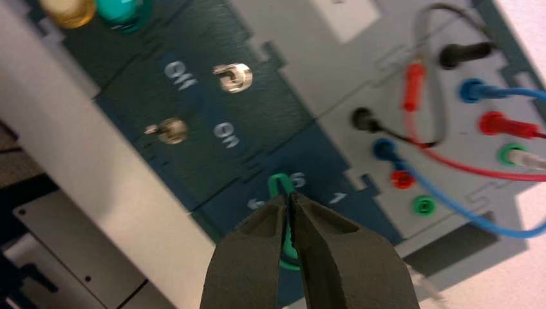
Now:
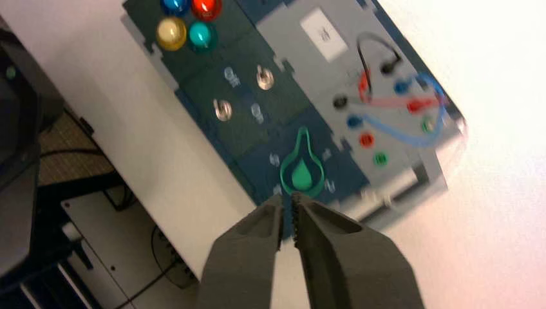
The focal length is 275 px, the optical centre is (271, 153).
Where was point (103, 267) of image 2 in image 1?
[75, 279]
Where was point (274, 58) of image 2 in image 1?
[250, 38]
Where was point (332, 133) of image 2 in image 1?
[347, 166]
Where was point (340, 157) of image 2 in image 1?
[359, 201]
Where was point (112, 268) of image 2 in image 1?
[87, 278]
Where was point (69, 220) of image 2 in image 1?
[26, 231]
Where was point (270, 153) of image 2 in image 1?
[249, 198]
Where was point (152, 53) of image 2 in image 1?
[45, 34]
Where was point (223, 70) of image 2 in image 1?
[163, 62]
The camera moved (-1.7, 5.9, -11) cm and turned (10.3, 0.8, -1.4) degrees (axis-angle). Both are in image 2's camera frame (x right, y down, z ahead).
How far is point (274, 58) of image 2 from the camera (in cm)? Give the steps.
Same point in image 1: (250, 38)
Lens distortion: small
Without the rotation = (250, 38) rotated by (-10.3, -0.8, 1.4) degrees = (249, 92)
Disparity in y = 92 - 58 = 34 px
Pixels from centre = 92 - 153 = -61 px
Depth = (focal length * move down - pixels from centre * move ahead) / disparity = (275 * 5.9 - (-61) * (-11)) / 34 = (1622.5 - 671) / 34 = 951.5 / 34 = 28.0 cm
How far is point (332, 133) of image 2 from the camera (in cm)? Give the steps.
Same point in image 1: (347, 166)
Lens distortion: small
Without the rotation = (347, 166) rotated by (-10.3, -0.8, 1.4) degrees = (344, 218)
Disparity in y = 218 - 133 = 85 px
Pixels from centre = 218 - 153 = 65 px
Depth = (focal length * move down - pixels from centre * move ahead) / disparity = (275 * 5.9 - 65 * (-11)) / 85 = (1622.5 - (-715)) / 85 = 2337.5 / 85 = 27.5 cm
